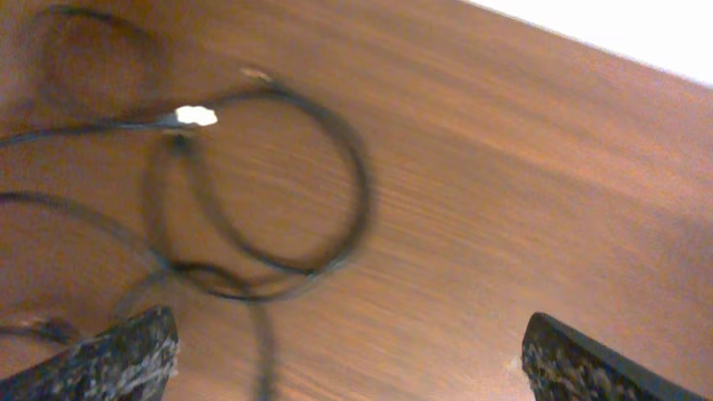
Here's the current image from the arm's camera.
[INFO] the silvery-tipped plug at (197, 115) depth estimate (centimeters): 34.4
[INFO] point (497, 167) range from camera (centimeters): 34.9
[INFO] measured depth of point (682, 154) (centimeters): 36.0
